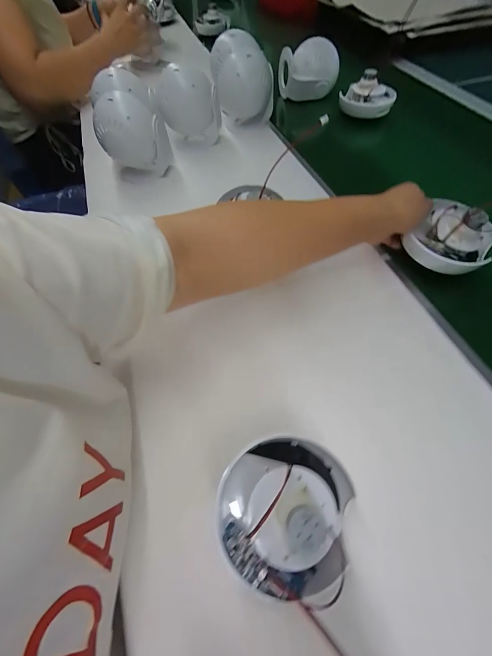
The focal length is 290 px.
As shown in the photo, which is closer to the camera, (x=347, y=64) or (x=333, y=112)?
(x=333, y=112)

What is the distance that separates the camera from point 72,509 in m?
0.174

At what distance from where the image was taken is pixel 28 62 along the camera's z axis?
62.5 centimetres

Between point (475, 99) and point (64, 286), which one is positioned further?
point (475, 99)

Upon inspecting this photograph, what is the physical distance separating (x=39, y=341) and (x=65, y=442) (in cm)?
6.7

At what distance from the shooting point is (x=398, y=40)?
0.724m

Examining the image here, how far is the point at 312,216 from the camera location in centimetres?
29.5

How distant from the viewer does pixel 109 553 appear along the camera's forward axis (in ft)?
0.627

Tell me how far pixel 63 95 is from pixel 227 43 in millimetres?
402

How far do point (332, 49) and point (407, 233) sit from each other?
0.504 m

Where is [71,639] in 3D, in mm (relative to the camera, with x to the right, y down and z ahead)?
(-95, 169, 160)

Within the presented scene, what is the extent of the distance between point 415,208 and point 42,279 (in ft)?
1.169

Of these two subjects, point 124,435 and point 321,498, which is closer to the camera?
point 321,498

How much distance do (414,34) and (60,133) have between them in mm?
966

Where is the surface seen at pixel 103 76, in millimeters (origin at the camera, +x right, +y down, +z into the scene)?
(-248, -437, 513)

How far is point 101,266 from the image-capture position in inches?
7.74

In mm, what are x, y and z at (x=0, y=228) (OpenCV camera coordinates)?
(-140, -57, 169)

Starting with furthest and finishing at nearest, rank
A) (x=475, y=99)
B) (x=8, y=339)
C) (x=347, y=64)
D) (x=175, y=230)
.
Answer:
(x=347, y=64) > (x=475, y=99) > (x=175, y=230) > (x=8, y=339)

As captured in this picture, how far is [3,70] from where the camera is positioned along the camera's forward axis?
65.0 centimetres

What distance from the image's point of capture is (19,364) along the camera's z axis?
0.181m

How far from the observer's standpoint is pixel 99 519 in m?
0.188

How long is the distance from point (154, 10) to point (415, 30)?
0.734 meters

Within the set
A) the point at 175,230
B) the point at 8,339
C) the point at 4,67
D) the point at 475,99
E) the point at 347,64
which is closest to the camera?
the point at 8,339
